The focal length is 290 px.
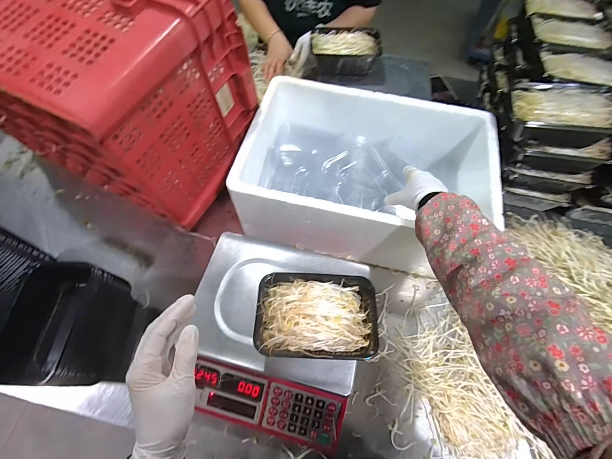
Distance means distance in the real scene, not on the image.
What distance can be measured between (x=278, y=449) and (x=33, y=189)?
0.828 metres

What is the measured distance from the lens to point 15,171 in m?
0.766

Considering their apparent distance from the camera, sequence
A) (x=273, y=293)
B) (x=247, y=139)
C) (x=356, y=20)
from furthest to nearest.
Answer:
(x=356, y=20) > (x=247, y=139) > (x=273, y=293)

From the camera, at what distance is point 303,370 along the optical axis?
456 millimetres

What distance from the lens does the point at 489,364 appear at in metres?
0.295

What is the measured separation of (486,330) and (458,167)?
46.6 centimetres

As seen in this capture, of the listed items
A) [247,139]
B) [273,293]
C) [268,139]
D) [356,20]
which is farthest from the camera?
[356,20]

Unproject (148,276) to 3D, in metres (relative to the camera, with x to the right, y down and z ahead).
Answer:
(-0.343, 0.103, 0.630)

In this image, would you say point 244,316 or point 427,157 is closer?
point 244,316

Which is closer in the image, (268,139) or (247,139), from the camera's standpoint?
(247,139)

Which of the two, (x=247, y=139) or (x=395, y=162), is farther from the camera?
(x=395, y=162)

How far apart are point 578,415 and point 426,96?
2.377 feet

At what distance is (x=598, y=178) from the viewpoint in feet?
1.985

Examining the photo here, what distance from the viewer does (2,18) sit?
1.415 ft

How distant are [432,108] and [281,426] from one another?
0.667 meters

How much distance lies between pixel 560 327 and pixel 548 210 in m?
0.644

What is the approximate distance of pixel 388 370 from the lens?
55.7cm

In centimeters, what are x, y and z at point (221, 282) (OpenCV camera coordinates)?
(-15.5, 9.7, 52.8)

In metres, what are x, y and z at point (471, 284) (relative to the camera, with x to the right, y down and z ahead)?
(0.193, 0.065, 0.339)

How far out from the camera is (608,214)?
2.248 ft

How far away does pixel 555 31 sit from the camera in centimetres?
64.1

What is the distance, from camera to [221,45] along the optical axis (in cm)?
50.8

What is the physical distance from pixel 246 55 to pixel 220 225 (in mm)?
362
